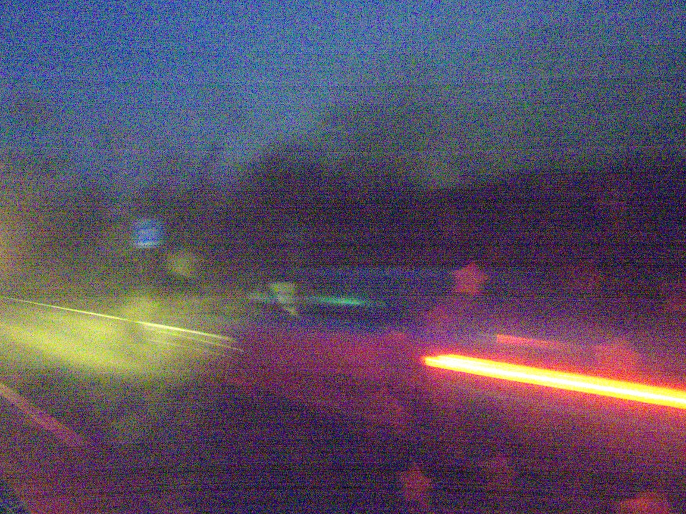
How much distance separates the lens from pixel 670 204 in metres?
8.93

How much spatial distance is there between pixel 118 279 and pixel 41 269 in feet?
42.7

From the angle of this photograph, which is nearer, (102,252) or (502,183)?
(502,183)

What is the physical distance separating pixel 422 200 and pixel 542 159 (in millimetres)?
3742

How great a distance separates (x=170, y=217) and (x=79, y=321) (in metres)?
14.7

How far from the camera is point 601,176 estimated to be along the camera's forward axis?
35.6 ft

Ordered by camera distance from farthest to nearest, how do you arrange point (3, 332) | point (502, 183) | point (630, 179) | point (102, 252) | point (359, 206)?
point (102, 252)
point (359, 206)
point (502, 183)
point (630, 179)
point (3, 332)

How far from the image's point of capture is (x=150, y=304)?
1548cm

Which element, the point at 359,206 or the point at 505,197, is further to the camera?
the point at 359,206

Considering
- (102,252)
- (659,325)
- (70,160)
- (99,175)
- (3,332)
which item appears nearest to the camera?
(659,325)

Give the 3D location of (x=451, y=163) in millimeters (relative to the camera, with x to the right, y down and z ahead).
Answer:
(3443, -2899, 13842)

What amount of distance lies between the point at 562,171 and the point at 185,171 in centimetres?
2352

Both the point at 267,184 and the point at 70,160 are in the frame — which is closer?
the point at 267,184

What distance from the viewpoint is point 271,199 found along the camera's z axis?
17.8m

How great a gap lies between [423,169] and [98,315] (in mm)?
10282

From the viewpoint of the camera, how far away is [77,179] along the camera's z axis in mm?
39004

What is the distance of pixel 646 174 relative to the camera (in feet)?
30.0

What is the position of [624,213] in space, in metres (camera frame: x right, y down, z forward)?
(6.47, -0.98, 10.20)

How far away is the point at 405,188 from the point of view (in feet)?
45.3

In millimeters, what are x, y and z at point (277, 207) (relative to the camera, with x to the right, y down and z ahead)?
(-2692, -1995, 17662)

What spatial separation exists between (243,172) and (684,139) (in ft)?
52.8

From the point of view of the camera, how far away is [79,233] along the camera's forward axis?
29314mm

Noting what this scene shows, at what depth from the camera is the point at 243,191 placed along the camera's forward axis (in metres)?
19.2
